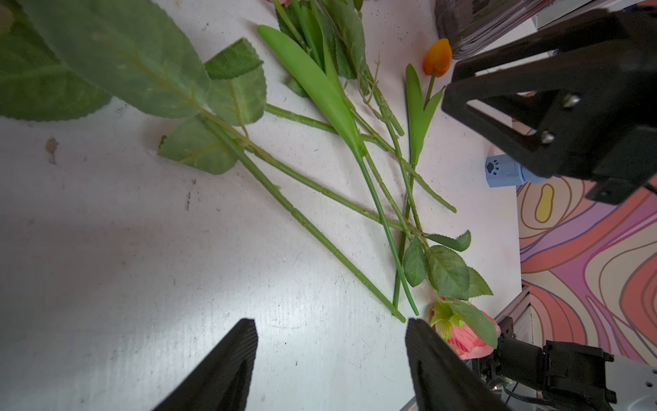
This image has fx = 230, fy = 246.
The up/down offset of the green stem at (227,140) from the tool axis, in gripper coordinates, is 5.9 cm up.
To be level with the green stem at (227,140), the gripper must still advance 6.7 cm.
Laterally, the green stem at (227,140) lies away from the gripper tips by 5.8 cm to the left.
